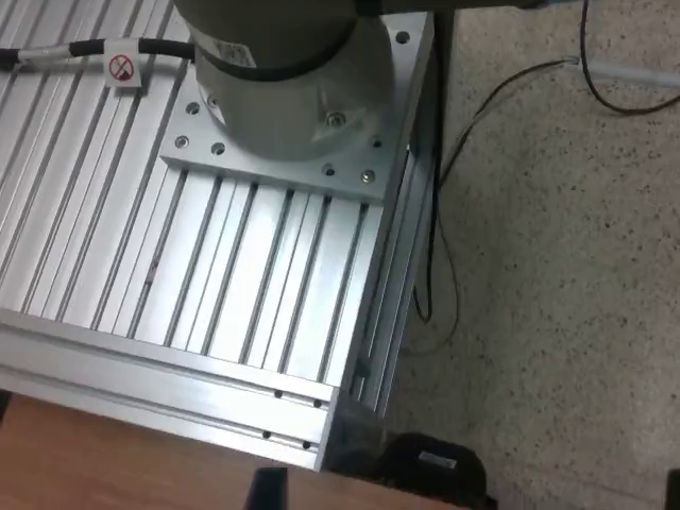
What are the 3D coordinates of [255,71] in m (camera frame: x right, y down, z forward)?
(-0.052, -0.115, 0.405)

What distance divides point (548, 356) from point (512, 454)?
0.188 m

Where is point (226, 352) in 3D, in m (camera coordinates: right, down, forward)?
(-0.082, 0.070, 0.477)

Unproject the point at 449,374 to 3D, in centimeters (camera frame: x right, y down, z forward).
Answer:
(20.6, 21.9, 120.9)

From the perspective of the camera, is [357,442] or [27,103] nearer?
[27,103]

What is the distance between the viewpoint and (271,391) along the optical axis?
46.5 cm

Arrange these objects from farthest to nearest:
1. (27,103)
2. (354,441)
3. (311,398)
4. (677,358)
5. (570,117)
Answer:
1. (570,117)
2. (677,358)
3. (354,441)
4. (27,103)
5. (311,398)

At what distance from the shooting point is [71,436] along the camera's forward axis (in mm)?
537

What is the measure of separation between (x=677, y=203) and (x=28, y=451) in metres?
1.169

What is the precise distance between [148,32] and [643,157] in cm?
103.9

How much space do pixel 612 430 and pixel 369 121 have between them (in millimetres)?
902

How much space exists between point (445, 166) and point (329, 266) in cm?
89.0

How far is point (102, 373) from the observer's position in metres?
0.478

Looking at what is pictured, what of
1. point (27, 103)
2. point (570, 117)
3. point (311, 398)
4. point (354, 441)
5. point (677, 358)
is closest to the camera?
point (311, 398)

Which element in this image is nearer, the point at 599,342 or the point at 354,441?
the point at 354,441

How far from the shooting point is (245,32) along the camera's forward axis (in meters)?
0.366

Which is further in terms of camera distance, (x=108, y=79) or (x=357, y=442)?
(x=357, y=442)

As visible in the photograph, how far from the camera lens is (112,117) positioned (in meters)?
0.544

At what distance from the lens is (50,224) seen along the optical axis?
1.714ft

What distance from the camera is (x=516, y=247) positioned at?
4.136 ft

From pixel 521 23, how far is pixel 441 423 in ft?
2.794

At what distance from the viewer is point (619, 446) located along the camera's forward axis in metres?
1.144

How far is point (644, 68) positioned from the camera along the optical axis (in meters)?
1.337
